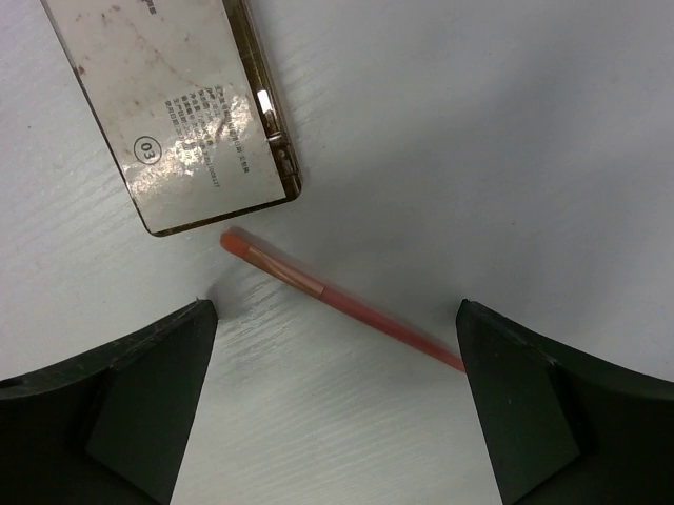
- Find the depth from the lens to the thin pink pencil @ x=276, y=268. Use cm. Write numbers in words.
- Fourteen centimetres
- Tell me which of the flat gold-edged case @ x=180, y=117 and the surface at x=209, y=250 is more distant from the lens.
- The surface at x=209, y=250
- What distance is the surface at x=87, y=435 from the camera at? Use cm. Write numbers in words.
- Seven centimetres
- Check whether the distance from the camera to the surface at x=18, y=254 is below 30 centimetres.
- Yes
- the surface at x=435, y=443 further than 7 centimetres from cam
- Yes
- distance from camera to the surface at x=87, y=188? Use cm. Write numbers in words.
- Fourteen centimetres
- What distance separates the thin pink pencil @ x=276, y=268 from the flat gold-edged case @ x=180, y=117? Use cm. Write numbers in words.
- Six centimetres
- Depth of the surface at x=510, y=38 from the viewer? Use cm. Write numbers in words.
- Twelve centimetres
